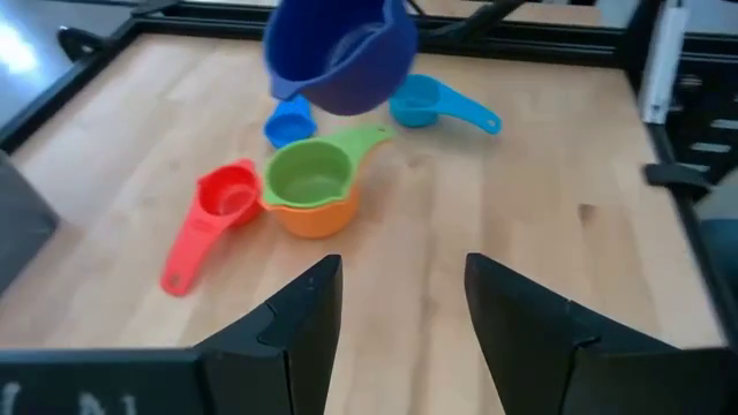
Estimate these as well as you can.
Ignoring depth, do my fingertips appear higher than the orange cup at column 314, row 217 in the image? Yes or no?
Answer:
no
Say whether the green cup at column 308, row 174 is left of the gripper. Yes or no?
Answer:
yes
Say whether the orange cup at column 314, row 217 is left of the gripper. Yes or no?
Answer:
yes
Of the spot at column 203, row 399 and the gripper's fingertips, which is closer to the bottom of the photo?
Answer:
the spot at column 203, row 399
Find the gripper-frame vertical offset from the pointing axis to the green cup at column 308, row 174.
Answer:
down: 3.6 centimeters
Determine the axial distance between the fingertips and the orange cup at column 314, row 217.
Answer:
20.0 centimeters
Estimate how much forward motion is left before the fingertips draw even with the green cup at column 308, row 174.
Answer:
25.8 centimeters
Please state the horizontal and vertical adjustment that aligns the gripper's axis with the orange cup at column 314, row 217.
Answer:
left: 6.0 centimeters, down: 5.8 centimeters
